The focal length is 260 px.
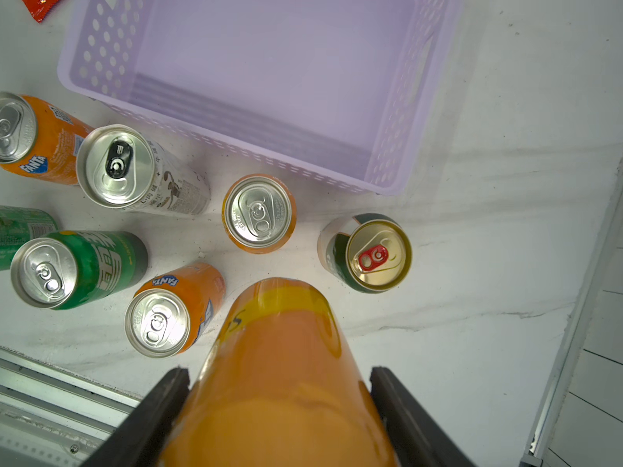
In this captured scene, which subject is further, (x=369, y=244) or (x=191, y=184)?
(x=191, y=184)

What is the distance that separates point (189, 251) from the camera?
0.31 m

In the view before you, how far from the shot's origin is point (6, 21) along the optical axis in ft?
0.92

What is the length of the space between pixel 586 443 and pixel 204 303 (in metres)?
0.50

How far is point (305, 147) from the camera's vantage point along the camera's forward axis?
325 mm

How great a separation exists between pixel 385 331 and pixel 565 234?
25.4cm

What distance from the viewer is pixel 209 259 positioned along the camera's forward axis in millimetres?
313

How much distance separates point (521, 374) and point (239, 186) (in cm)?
41.0

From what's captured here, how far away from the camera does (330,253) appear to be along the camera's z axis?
0.820 ft

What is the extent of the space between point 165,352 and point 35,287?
0.388 feet

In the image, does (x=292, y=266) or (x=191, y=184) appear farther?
(x=292, y=266)

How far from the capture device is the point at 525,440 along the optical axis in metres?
0.37

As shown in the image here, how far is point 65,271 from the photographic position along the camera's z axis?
192mm

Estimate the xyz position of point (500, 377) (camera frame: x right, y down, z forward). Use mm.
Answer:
(234, 169, 361)

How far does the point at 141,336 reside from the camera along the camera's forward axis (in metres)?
0.20

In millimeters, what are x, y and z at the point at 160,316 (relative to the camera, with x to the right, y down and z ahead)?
(-123, 63, 198)

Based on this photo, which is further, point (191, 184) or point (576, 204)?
point (576, 204)
